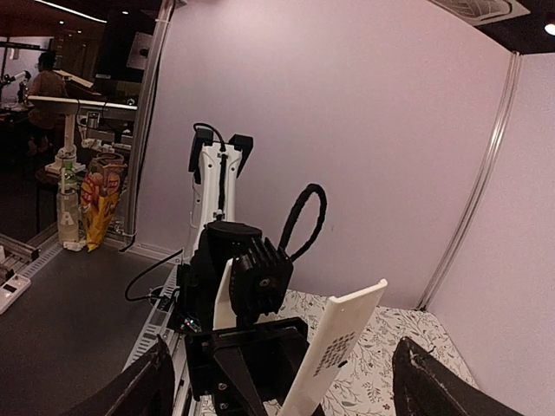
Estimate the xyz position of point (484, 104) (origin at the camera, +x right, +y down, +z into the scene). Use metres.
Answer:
(0.637, -0.315, 0.729)

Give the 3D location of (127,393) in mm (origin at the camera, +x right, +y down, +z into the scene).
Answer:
(-40, 50, 61)

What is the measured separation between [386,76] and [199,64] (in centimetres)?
49.2

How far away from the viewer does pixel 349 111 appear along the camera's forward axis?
74.0 centimetres

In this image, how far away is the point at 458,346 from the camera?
728mm

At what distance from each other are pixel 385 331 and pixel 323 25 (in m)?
0.851

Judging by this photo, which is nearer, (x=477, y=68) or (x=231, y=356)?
(x=231, y=356)

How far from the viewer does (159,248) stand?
848 mm

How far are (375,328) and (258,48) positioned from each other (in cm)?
82.2

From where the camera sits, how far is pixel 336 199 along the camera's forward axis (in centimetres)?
82.6

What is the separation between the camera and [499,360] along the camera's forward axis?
0.554 metres

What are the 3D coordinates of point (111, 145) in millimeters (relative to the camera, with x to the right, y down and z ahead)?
(-527, -191, 818)

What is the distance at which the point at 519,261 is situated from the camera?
59.9 centimetres

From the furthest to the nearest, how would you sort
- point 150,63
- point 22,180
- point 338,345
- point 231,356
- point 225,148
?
point 22,180
point 150,63
point 225,148
point 231,356
point 338,345

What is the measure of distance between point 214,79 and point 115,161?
0.370 m

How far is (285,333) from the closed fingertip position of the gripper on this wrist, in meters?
0.132

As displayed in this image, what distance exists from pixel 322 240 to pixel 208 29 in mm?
669

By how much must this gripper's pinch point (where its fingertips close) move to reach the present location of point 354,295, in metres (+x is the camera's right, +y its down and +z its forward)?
(0.025, -0.021, 0.005)

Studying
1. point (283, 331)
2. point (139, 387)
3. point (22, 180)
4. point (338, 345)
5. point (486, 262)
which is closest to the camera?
point (139, 387)

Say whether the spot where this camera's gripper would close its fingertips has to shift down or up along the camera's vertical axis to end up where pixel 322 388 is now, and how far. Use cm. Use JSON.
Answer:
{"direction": "down", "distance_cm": 4.0}

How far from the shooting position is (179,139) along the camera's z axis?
751 mm

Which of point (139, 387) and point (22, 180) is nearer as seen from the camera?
point (139, 387)

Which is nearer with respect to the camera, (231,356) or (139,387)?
(139,387)

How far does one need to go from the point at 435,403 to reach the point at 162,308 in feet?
2.230

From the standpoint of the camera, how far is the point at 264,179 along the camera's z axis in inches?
31.51

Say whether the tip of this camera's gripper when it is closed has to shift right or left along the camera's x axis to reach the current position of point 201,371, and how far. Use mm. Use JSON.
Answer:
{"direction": "left", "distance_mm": 58}

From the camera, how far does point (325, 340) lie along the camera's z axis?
10.2 cm
